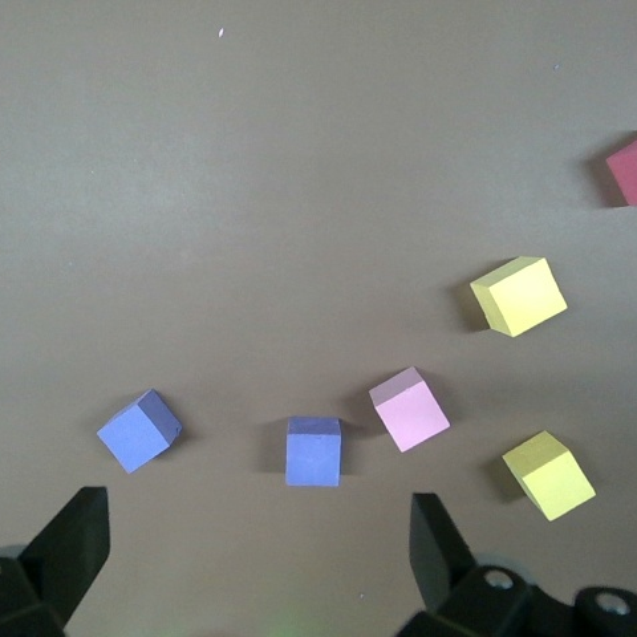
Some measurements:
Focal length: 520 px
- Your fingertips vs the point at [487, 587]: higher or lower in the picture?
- In the picture, the fingertips appear higher than the point at [487, 587].
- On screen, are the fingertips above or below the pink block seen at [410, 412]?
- In the picture, the fingertips are below the pink block seen at [410, 412].
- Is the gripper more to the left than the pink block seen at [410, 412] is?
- Yep
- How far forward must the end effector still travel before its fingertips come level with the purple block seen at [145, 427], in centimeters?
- 39 centimeters.
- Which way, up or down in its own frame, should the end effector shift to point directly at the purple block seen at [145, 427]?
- To aim directly at the purple block seen at [145, 427], the end effector must shift, in its own frame, down.
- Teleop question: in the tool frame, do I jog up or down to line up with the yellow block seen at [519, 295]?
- To aim directly at the yellow block seen at [519, 295], the end effector must shift, in its own frame, up.
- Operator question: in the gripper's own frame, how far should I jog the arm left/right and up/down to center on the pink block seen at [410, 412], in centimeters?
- To line the gripper up with the pink block seen at [410, 412] in its own frame, it should move 14 centimeters to the right and 6 centimeters down.
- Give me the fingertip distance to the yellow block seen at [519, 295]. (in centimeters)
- About 44 centimeters from the yellow block seen at [519, 295].
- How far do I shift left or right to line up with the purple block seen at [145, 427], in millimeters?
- Roughly 151 millimeters to the left for the purple block seen at [145, 427].
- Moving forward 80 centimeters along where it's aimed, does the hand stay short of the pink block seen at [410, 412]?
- Nope
